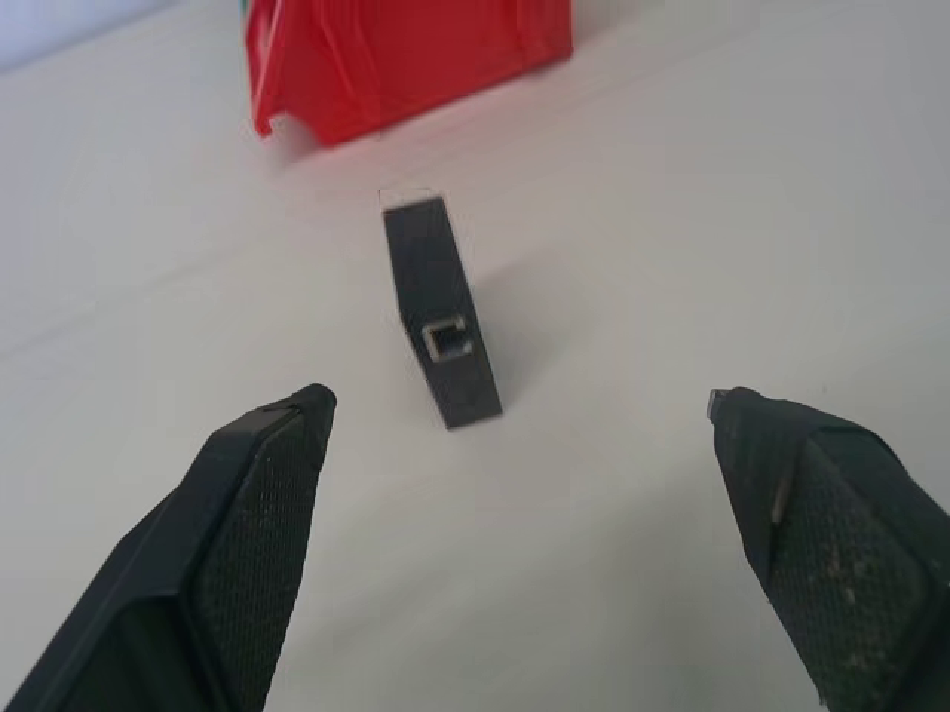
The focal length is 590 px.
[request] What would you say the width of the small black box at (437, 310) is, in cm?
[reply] 1.7 cm
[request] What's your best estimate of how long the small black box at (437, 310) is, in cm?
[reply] 6.3 cm
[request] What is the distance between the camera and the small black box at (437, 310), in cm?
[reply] 13.7 cm
